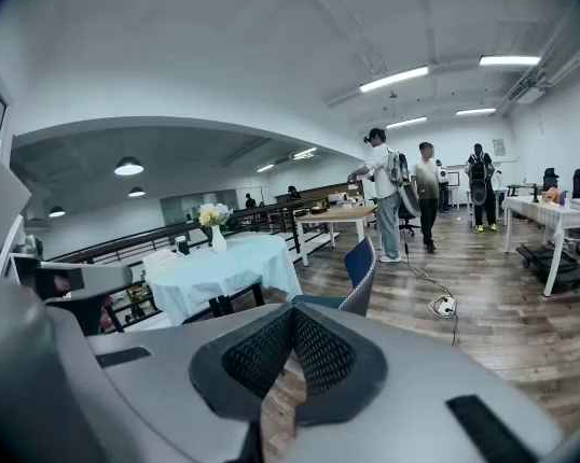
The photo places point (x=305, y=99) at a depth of two hundred ninety-four centimetres.
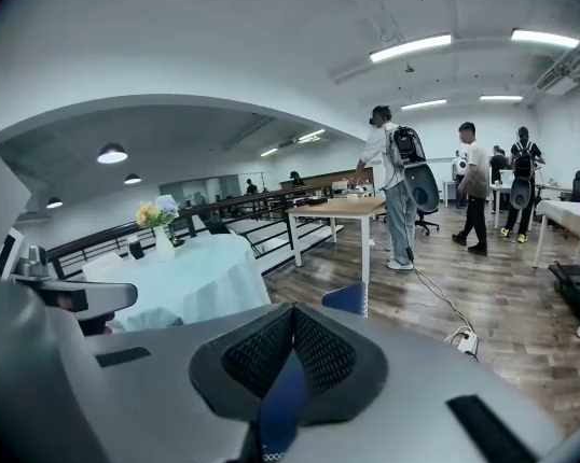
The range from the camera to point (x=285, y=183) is six hundred nine centimetres.
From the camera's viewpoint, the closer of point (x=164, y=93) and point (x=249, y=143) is point (x=164, y=93).
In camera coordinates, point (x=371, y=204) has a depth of one hundred fifty-four centimetres.
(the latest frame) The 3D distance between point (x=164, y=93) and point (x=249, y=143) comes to five hundred forty-seven centimetres.
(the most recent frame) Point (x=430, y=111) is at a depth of three hundred fifteen centimetres.
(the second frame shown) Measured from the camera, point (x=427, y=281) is one hundred twenty-six centimetres away.
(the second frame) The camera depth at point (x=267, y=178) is six hundred ten centimetres.
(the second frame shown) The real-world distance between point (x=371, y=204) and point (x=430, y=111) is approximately four hundred ninety-five centimetres.
